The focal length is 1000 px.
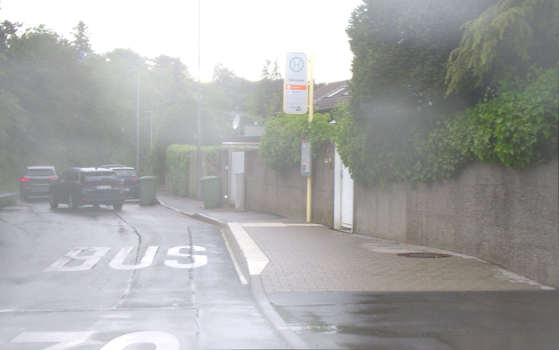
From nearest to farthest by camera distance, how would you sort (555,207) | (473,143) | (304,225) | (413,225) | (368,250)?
1. (555,207)
2. (473,143)
3. (368,250)
4. (413,225)
5. (304,225)

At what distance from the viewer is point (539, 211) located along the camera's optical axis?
1189 centimetres

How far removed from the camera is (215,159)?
1550 inches

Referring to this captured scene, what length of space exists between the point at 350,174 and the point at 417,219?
424 centimetres

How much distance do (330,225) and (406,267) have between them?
8.08 m

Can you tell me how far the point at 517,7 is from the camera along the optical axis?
1209cm

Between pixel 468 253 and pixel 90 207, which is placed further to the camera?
pixel 90 207

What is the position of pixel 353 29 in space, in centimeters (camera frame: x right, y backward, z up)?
(118, -1538, 217)

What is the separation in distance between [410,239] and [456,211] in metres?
1.84

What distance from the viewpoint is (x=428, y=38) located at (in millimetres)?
13577

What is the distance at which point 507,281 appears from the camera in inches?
468

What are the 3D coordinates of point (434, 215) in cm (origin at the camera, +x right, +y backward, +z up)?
(240, -1528, -67)

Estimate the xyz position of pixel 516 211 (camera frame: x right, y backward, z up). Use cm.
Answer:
(300, -1252, -50)

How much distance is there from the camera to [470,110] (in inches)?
568

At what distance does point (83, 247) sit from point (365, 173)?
518 cm

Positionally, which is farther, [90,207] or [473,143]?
[90,207]

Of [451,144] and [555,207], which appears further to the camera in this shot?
[451,144]

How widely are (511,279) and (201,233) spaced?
9.83 m

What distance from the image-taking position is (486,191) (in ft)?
44.1

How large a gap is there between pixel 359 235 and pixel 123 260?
15.9 ft

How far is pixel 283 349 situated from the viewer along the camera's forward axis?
8.06 metres

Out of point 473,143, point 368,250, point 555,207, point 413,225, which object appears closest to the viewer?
point 555,207

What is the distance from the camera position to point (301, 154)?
22859 millimetres
